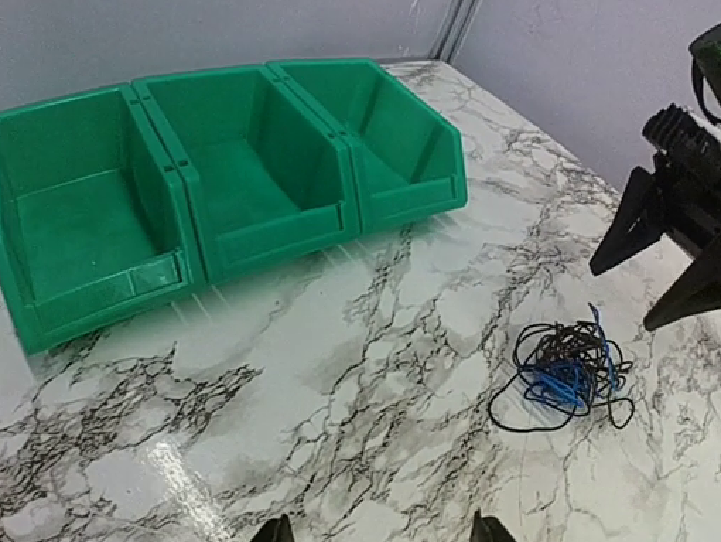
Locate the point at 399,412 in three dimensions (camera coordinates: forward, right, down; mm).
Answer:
(294, 25, 90)

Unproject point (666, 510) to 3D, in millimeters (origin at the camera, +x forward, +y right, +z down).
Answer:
(283, 236, 183)

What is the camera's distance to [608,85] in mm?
600

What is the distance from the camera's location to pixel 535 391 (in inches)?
13.07

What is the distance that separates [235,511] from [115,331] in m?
0.137

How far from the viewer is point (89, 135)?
329 millimetres

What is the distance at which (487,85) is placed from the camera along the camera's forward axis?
2.465ft

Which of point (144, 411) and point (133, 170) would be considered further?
point (133, 170)

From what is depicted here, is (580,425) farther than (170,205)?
Yes

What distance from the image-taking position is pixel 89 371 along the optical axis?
25.6 cm

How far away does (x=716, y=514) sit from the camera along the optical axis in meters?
0.288

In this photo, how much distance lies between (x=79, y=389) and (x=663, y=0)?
2.515 feet

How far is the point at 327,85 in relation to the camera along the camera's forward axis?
1.466 feet

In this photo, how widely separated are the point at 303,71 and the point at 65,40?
23.5 cm

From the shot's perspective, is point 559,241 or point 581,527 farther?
point 559,241

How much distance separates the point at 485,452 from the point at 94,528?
9.49 inches

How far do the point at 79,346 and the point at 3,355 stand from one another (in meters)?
0.055

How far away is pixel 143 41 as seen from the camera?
42.1 cm

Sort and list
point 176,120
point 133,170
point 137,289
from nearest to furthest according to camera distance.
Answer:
point 137,289 < point 133,170 < point 176,120

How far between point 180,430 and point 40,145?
244 millimetres

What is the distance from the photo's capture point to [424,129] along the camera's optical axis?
16.49 inches

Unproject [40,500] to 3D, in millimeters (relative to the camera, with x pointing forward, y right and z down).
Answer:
(197, -174, 120)

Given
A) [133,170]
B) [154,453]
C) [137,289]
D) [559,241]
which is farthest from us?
[559,241]
